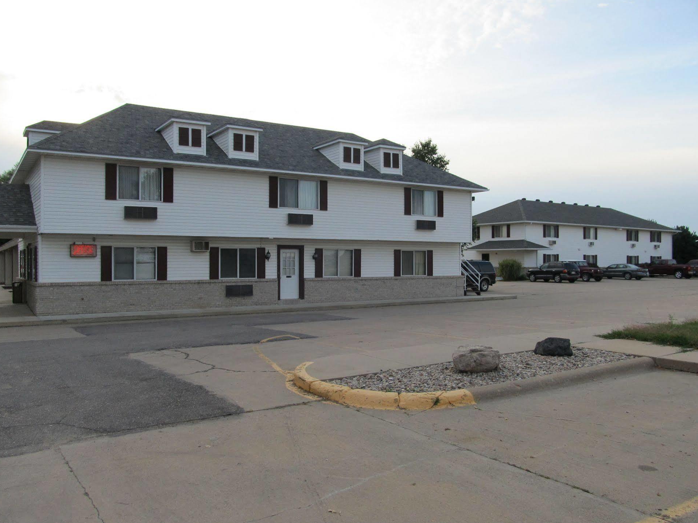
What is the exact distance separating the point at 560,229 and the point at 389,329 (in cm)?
4599

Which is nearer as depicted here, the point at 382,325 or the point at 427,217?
the point at 382,325

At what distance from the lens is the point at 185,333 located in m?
15.3

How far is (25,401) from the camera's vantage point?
25.5 ft

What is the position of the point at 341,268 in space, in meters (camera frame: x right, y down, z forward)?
(-0.36, 0.33, 26.92)

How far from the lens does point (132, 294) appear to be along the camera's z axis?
2136cm

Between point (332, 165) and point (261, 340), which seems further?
point (332, 165)

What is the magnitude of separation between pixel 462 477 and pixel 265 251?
2041 cm

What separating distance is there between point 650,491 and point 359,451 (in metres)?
2.63

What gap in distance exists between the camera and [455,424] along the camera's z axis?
6667 millimetres

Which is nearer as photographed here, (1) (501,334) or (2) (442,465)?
(2) (442,465)

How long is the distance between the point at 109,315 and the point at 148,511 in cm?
1692

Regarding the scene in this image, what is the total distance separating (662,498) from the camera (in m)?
4.62

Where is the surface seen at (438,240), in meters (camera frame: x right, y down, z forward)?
(4.65, -1.09, 29.34)

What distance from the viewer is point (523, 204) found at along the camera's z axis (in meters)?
58.2

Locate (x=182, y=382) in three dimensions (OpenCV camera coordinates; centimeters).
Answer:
(-262, 192, 889)

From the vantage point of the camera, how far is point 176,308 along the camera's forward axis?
72.9 ft

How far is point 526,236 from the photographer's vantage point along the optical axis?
2152 inches

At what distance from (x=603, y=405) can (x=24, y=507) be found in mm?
6705

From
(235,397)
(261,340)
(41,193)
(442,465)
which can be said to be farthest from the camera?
(41,193)

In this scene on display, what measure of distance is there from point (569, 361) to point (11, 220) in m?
19.2

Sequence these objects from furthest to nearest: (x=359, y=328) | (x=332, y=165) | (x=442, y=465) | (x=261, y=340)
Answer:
(x=332, y=165) → (x=359, y=328) → (x=261, y=340) → (x=442, y=465)

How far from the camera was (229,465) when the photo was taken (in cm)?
536
